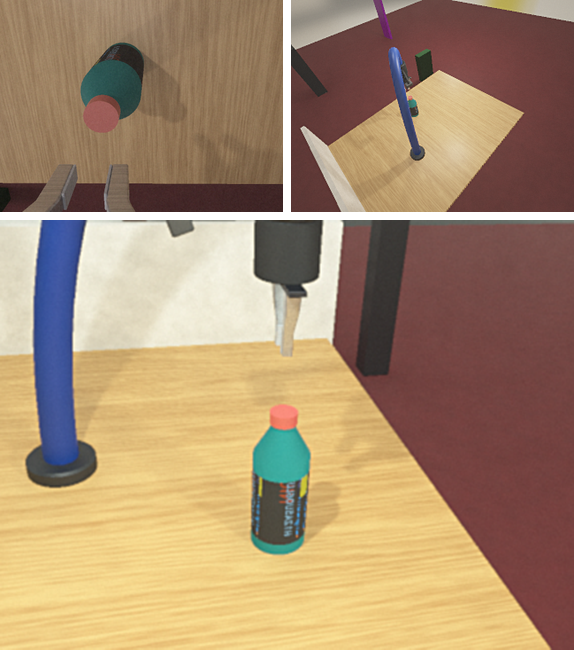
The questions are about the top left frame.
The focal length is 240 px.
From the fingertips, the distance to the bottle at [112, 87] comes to 10 cm.
